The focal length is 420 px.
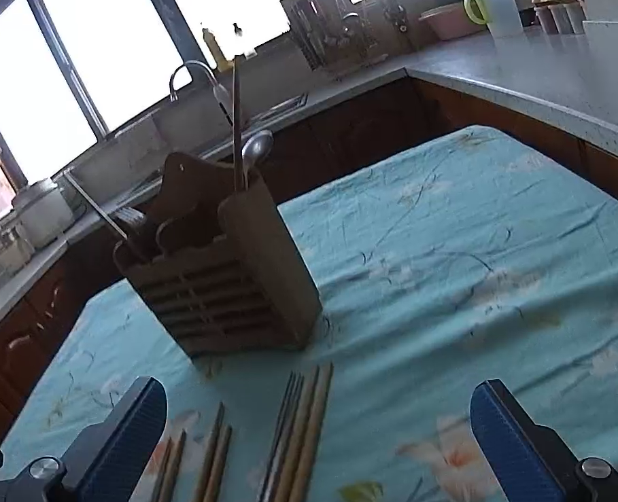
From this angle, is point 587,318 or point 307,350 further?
point 307,350

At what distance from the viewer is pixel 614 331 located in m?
0.205

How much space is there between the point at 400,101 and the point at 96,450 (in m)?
1.330

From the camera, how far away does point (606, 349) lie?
198 millimetres

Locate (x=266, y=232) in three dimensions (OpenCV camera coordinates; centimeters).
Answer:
(-3.4, -1.5, 33.0)

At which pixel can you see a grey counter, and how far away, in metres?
(612, 99), 0.356 metres

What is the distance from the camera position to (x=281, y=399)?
30.3cm

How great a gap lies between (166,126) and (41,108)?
0.896 meters

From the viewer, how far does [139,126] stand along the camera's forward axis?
5.939 ft

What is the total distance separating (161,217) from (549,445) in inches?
15.07

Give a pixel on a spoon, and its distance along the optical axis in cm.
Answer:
(255, 150), 33.6 cm

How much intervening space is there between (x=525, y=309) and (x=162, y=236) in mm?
283

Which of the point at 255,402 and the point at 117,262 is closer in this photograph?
the point at 255,402

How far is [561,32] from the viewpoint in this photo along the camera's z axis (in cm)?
76.9

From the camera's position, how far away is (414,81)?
46.07 inches

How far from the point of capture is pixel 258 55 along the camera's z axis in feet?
5.610

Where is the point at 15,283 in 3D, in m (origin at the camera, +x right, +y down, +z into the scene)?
(-1.132, 0.115, 1.324)

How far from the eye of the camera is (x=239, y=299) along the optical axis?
33.8 cm

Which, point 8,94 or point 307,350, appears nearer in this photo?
point 307,350
